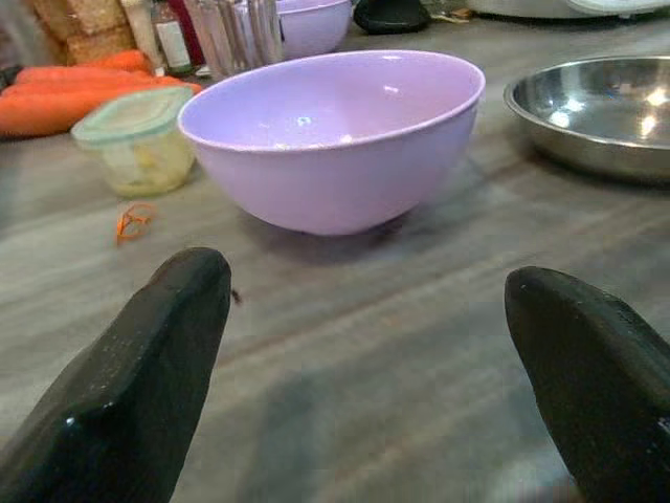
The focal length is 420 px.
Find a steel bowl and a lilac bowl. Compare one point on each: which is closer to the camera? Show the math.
Steel bowl: pixel (597, 114), depth ≈ 25.2 cm
Lilac bowl: pixel (340, 162), depth ≈ 14.4 cm
Depths: 14.4 < 25.2
Answer: lilac bowl
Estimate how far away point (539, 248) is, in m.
0.178
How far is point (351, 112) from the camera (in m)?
0.252
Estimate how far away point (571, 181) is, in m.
0.216
